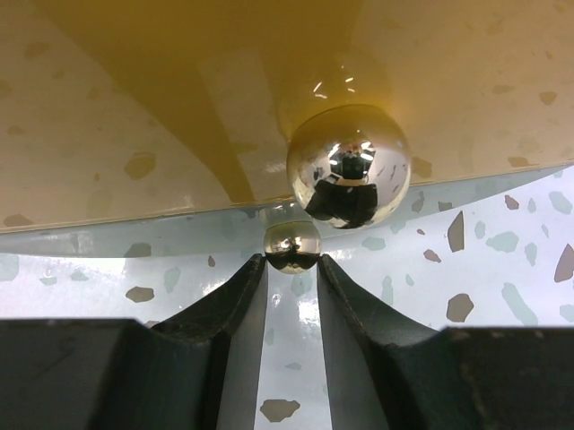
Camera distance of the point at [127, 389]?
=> 35 millimeters
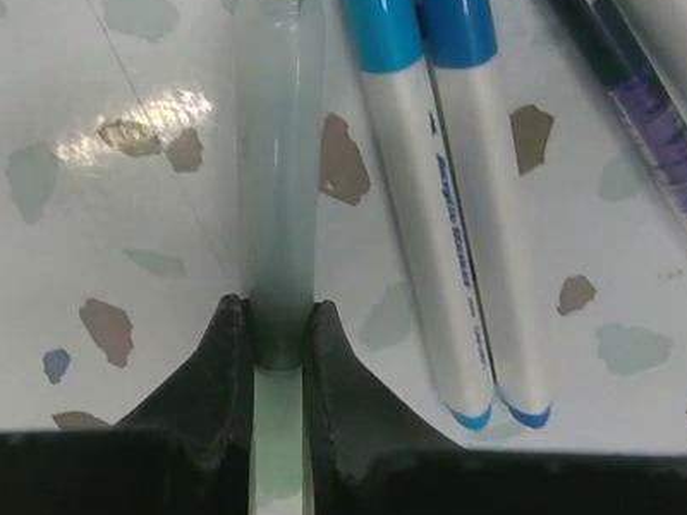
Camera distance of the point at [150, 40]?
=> 133 millimeters
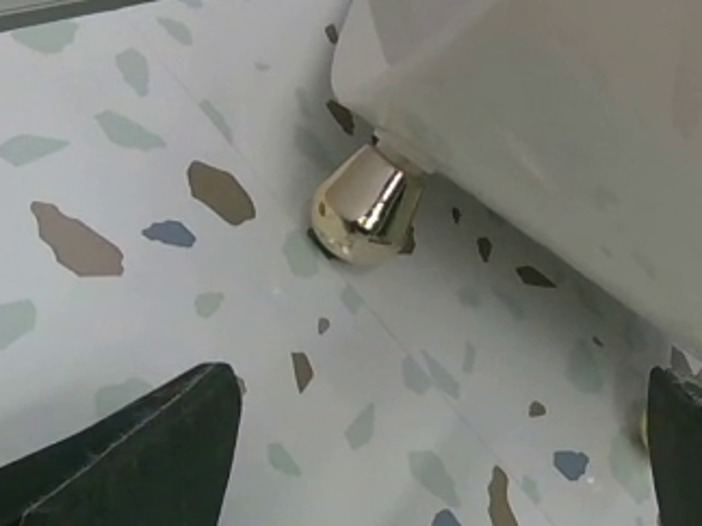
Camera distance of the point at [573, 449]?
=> 238 millimeters
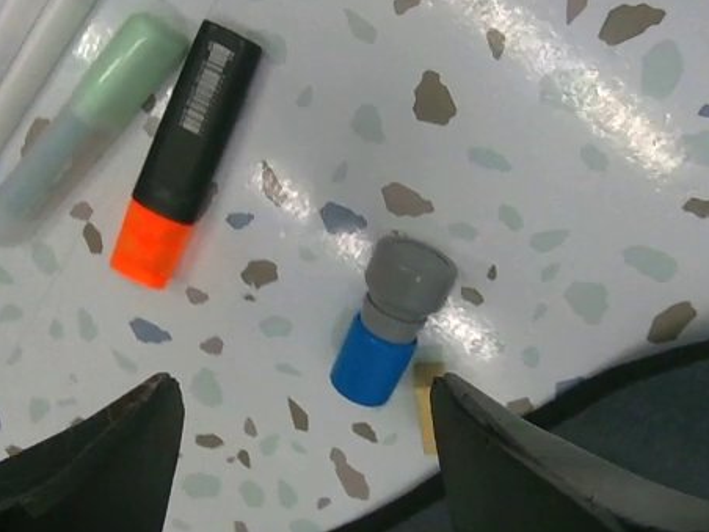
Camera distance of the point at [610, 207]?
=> 239 millimeters
